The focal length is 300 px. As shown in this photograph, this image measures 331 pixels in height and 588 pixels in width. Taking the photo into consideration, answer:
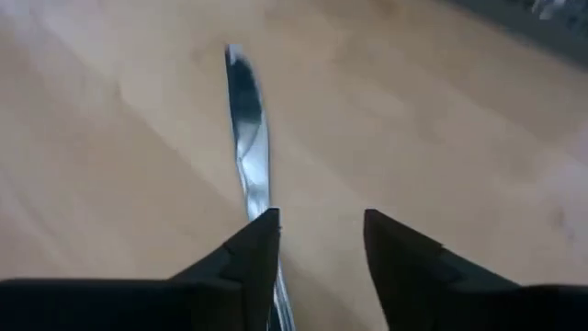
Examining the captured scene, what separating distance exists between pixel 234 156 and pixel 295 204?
1.64 inches

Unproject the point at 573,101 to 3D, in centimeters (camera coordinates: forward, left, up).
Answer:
(18.2, -17.2, 4.0)

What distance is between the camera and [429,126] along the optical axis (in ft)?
0.558

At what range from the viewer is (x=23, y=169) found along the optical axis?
151mm

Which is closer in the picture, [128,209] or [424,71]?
[128,209]

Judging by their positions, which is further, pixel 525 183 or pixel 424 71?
pixel 424 71

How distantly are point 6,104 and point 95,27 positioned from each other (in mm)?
75

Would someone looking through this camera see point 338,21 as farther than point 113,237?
Yes

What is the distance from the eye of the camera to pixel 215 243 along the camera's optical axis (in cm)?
13.5

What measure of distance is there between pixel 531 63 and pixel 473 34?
1.67 inches

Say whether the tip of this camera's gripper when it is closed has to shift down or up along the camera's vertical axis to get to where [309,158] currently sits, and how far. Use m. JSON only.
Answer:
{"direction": "up", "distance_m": 0.023}

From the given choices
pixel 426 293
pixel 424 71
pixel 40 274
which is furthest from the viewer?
pixel 424 71

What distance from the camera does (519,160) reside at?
0.527ft

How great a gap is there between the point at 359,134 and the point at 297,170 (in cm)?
4.2

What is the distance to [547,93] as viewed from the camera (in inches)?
7.27

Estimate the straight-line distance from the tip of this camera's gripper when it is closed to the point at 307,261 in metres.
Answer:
0.034

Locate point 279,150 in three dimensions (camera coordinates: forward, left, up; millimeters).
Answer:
(160, 8, 9)

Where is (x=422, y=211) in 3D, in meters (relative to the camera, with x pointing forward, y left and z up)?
(0.145, -0.062, -0.022)

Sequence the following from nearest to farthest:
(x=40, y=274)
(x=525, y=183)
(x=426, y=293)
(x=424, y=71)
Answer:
(x=426, y=293)
(x=40, y=274)
(x=525, y=183)
(x=424, y=71)

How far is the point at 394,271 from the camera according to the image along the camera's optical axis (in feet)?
0.262

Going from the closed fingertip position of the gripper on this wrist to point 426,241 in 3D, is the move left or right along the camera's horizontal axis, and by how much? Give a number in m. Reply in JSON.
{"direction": "right", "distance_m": 0.024}

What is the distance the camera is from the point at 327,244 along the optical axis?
136mm

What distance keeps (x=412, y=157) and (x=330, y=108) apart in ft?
0.175

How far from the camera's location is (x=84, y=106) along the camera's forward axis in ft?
0.562

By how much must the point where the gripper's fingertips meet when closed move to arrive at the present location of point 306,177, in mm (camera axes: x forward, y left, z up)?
(43, 5, 13)

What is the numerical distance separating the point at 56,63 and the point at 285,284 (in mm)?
197

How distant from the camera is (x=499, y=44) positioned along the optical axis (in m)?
0.206
